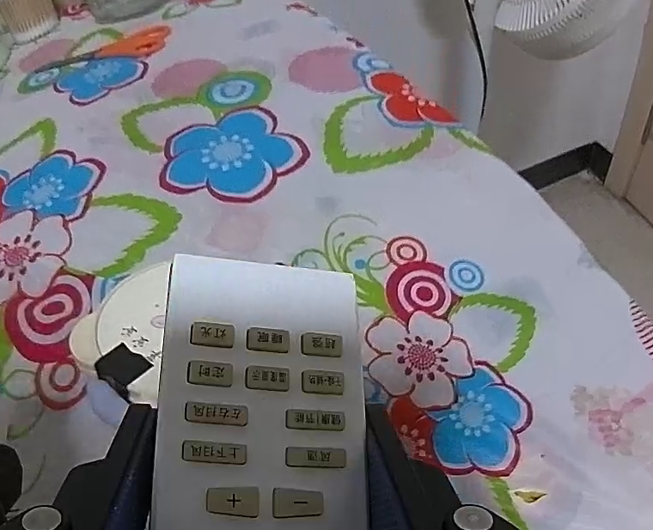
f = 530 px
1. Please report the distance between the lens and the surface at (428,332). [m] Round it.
Approx. 0.20 m.
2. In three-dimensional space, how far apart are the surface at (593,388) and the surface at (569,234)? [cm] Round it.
Approx. 8 cm.
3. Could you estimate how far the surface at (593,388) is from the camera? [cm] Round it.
Approx. 18 cm.
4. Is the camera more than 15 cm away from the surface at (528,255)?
Yep.
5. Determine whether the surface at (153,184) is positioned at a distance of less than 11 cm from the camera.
Nope.
